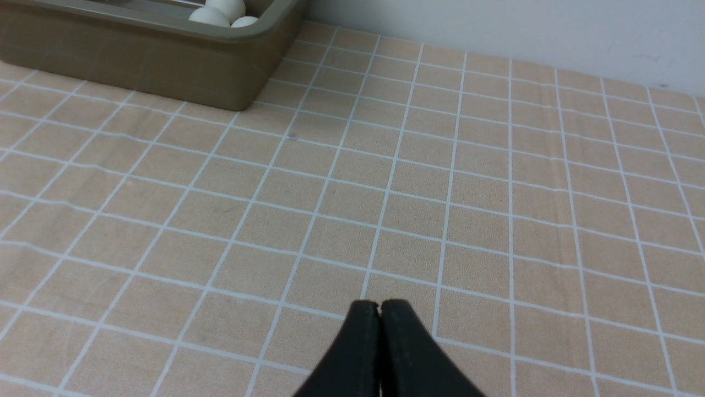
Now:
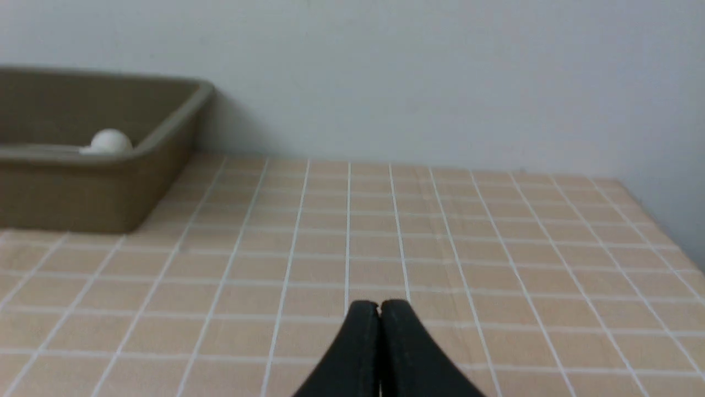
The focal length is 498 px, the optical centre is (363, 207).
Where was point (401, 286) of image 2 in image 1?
[504, 213]
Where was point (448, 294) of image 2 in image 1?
[553, 229]
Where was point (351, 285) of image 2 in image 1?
[453, 204]
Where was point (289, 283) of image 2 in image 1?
[392, 191]
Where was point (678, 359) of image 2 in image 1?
out of view
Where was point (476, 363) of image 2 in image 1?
[571, 309]
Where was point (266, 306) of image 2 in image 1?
[368, 212]
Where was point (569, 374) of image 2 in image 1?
[666, 338]
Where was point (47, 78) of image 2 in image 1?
out of view
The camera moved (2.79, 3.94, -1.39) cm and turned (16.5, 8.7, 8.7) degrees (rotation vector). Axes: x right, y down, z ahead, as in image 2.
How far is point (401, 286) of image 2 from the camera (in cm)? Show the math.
Same point in image 1: (504, 213)
Lens distortion: small
Corrected for the turn = (504, 213) rotated by (-16.5, -8.7, -8.7) degrees = (439, 342)
Disparity in y = 342 - 286 = 56 px
Pixels from centre = 342 - 207 = 135 px
Depth = (focal length × move down - pixels from centre × move ahead) / disparity = (498 × 3.94 - 135 × (-1.39)) / 56 = (1962.12 - (-187.65)) / 56 = 2149.77 / 56 = 38.4 cm
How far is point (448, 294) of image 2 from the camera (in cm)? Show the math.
Same point in image 1: (553, 229)
Lens distortion: small
Corrected for the turn = (553, 229) rotated by (-16.5, -8.7, -8.7) degrees = (489, 350)
Disparity in y = 350 - 294 = 56 px
Pixels from centre = 350 - 207 = 143 px
Depth = (focal length × move down - pixels from centre × move ahead) / disparity = (498 × 3.94 - 143 × (-1.39)) / 56 = (1962.12 - (-198.77)) / 56 = 2160.89 / 56 = 38.6 cm
